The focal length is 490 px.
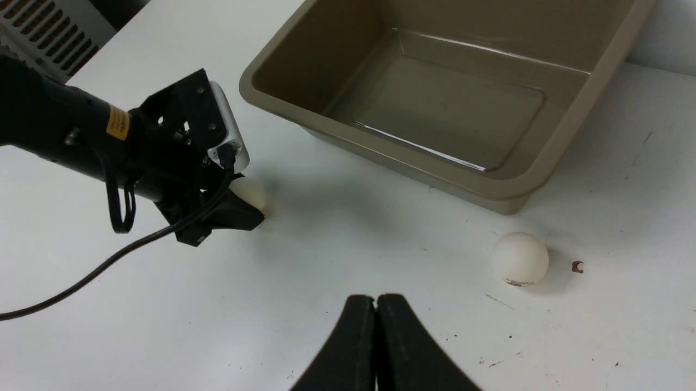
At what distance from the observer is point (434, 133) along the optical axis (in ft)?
1.581

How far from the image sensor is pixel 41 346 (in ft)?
1.662

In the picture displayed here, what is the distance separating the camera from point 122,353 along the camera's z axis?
470 mm

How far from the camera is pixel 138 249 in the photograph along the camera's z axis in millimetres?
532

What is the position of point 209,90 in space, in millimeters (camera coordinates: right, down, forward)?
(-111, -85, 369)

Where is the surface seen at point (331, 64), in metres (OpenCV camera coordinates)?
(-0.029, -0.153, 0.538)

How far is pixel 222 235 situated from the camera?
504 mm

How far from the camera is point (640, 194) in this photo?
1.273 ft

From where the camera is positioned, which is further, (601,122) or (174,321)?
(174,321)

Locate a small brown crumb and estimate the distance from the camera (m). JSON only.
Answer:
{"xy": [576, 266], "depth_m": 0.376}

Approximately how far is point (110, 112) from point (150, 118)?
35 millimetres

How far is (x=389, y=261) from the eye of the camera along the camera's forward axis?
0.428 meters

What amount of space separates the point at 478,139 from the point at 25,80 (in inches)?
13.95

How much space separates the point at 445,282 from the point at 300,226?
0.154m

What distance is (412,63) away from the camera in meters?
0.541

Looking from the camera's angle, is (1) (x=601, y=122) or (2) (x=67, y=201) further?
(2) (x=67, y=201)

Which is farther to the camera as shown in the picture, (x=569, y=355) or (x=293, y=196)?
(x=293, y=196)

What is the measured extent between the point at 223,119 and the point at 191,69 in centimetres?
36.1
